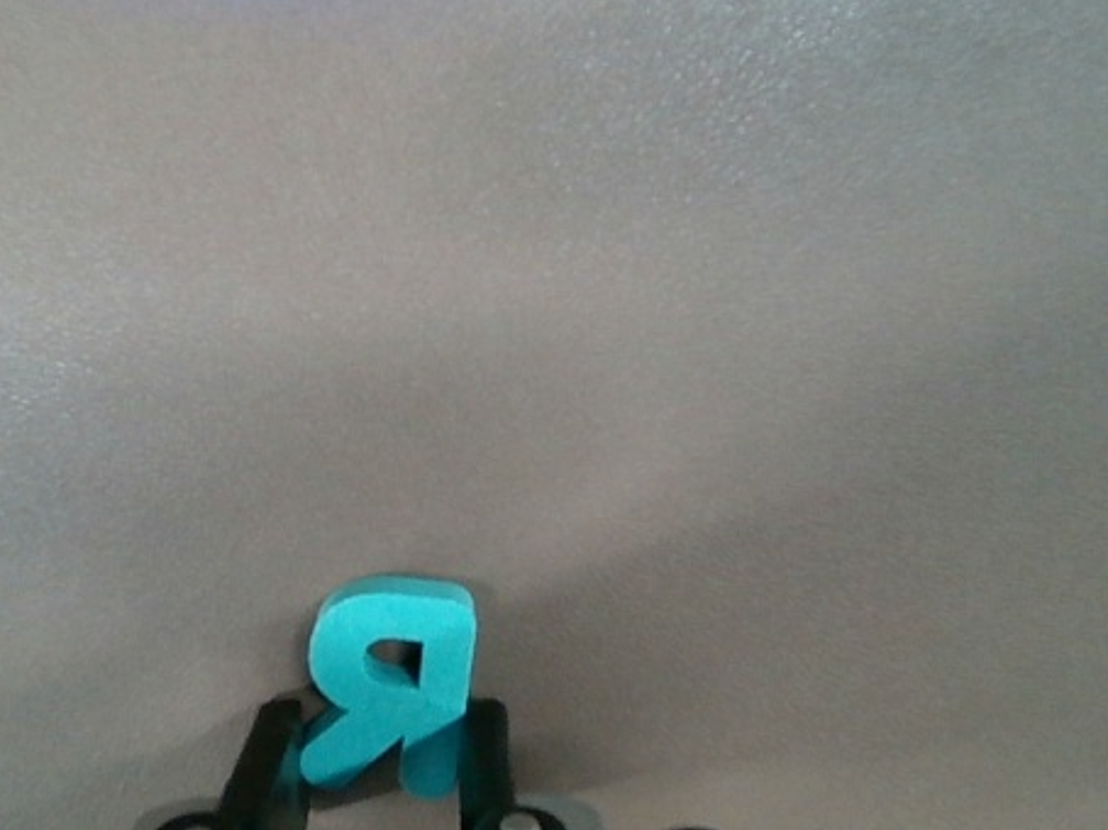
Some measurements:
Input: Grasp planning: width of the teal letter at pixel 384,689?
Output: ~2.4 cm
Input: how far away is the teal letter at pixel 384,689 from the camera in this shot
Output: ~14.1 cm
